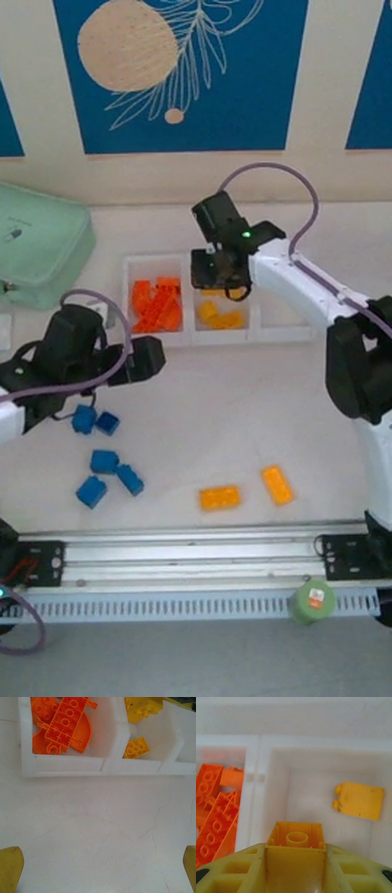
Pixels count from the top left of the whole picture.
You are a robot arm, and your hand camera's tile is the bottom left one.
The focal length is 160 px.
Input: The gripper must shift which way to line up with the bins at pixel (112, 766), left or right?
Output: right
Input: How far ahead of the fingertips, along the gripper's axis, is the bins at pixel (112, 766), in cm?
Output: The bins at pixel (112, 766): 15.8 cm.
